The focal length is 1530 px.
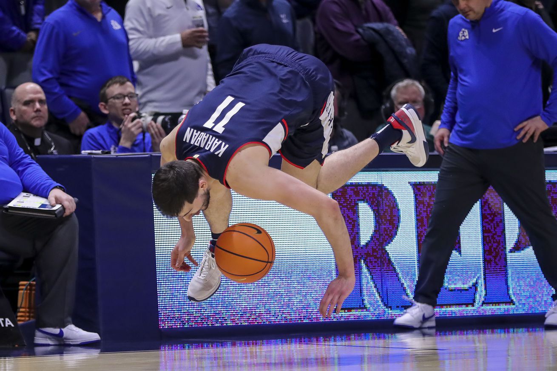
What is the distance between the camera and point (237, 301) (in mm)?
11812

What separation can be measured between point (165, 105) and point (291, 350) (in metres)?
5.80

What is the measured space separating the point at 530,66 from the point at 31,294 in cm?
433

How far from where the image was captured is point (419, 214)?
40.8 feet

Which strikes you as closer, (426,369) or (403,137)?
(426,369)

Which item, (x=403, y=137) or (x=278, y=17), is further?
(x=278, y=17)

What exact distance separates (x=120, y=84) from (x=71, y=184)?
6.63 ft

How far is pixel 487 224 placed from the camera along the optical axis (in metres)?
12.6

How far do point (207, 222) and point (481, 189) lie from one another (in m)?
2.19

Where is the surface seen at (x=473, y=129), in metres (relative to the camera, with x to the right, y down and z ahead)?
(1.52, -0.44, 11.94)

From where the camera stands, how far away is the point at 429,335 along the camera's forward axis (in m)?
11.0

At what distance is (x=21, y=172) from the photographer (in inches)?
465

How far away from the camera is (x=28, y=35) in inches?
603

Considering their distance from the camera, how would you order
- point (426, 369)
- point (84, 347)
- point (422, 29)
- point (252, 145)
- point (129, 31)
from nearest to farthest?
1. point (426, 369)
2. point (252, 145)
3. point (84, 347)
4. point (129, 31)
5. point (422, 29)

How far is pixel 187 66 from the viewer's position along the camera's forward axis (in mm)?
15172

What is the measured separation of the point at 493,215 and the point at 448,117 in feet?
2.92

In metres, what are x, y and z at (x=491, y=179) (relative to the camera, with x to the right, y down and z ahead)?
(1.65, -0.05, 11.90)

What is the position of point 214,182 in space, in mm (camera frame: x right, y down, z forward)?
(-399, -21, 9625)

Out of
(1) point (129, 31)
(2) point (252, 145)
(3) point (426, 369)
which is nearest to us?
(3) point (426, 369)

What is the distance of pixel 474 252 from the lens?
1252cm

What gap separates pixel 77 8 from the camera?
14531 millimetres

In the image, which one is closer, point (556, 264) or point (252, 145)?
point (252, 145)

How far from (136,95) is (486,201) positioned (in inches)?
134
